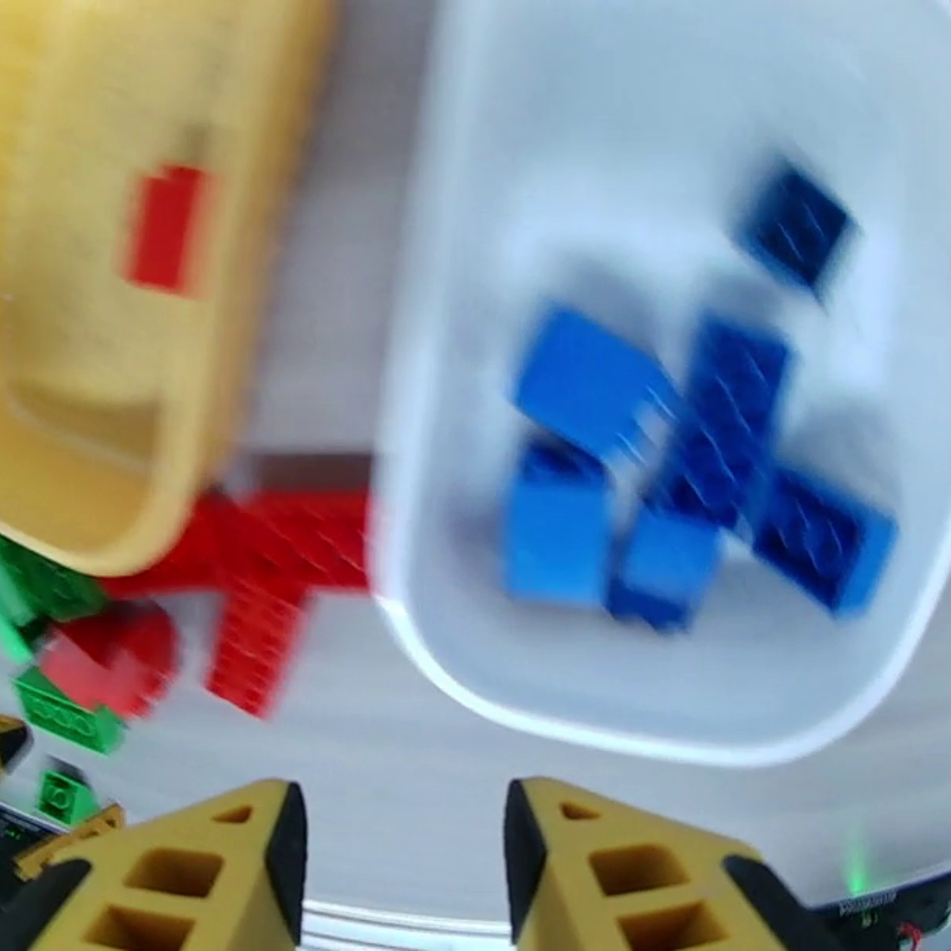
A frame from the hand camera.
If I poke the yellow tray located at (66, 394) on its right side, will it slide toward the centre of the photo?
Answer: No
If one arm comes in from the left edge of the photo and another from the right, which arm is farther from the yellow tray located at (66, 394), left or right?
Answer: Right
